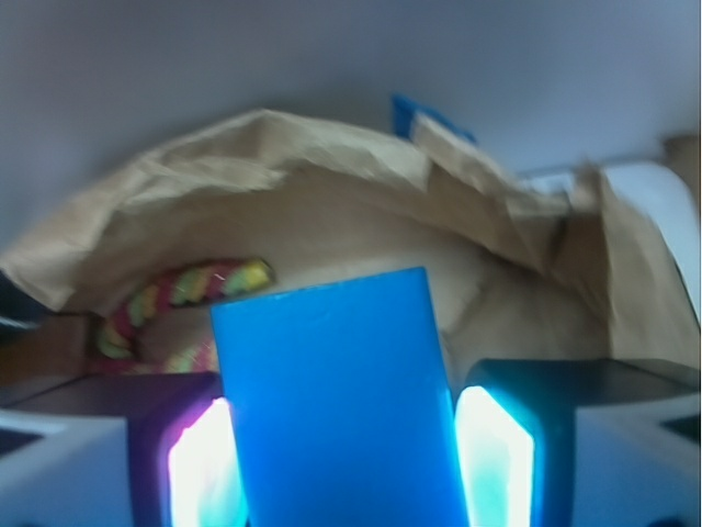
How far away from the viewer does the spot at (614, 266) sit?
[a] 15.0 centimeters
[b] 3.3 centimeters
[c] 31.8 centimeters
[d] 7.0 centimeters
d
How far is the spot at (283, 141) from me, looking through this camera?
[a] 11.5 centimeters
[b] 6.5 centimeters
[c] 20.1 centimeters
a
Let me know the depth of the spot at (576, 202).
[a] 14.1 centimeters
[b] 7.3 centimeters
b
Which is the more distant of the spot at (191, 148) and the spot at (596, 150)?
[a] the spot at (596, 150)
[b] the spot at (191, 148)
a
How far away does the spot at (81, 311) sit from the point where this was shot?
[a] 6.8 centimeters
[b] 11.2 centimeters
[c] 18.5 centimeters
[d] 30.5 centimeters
c
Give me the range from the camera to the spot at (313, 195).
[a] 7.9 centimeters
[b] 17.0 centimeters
b
